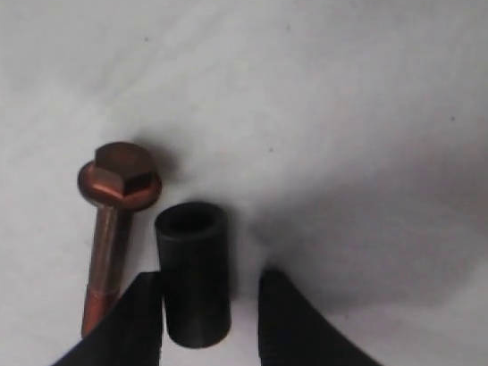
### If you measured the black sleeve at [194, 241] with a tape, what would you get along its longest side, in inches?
I'd put the black sleeve at [194, 241] at 1.5 inches.

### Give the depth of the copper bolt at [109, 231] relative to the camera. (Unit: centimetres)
Maybe 11.0 centimetres.

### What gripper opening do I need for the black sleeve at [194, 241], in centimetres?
1.7 centimetres

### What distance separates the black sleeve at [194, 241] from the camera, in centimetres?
About 10.1 centimetres from the camera.

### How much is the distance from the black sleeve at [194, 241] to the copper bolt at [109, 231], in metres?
My estimate is 0.023 metres.

